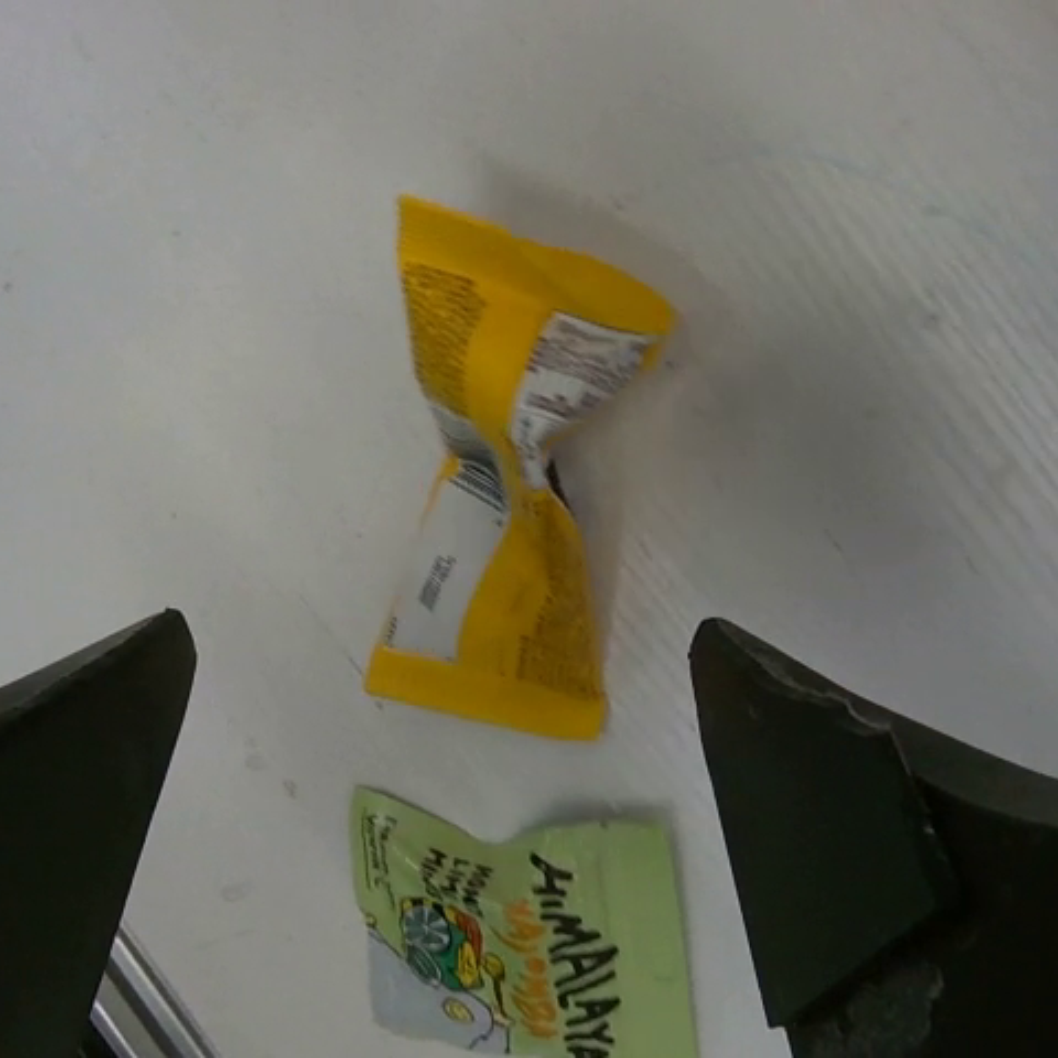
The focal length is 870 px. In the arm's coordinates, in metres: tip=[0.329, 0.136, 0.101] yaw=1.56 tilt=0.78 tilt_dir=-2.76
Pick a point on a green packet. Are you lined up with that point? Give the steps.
Green packet: at (536, 942)
Where the gripper would land if lowered vertically: (538, 570)
Error right in the image ≈ -0.005 m
Error up in the image ≈ -0.112 m
Image right, in the arm's axes = (cos(yaw), sin(yaw)) = (cos(1.56), sin(1.56)) = (0.011, 1.000)
Image up, in the arm's axes = (-sin(yaw), cos(yaw)) = (-1.000, 0.011)
Move = error right × image right + error up × image up = -0.005 × (0.011, 1.000) + (-0.112) × (-1.000, 0.011) = (0.112, -0.006) m
Target = tip + move = (0.329, 0.136) + (0.112, -0.006) = (0.441, 0.130) m
Length of the move = √(0.112² + (-0.006)²) = 0.112 m
Lined up (within 0.02 m)? 0.112 ≥ 0.02, so no
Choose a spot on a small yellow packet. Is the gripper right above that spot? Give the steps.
Small yellow packet: at (532, 331)
Where the gripper would land if lowered vertically: (538, 570)
Error right in the image ≈ 0.001 m
Error up in the image ≈ 0.054 m
Image right, in the arm's axes = (cos(yaw), sin(yaw)) = (cos(1.56), sin(1.56)) = (0.011, 1.000)
Image up, in the arm's axes = (-sin(yaw), cos(yaw)) = (-1.000, 0.011)
Move = error right × image right + error up × image up = 0.001 × (0.011, 1.000) + 0.054 × (-1.000, 0.011) = (-0.054, 0.002) m
Target = tip + move = (0.329, 0.136) + (-0.054, 0.002) = (0.275, 0.138) m
Length of the move = √((-0.054)² + 0.002²) = 0.054 m
Lined up (within 0.02 m)? 0.054 ≥ 0.02, so no
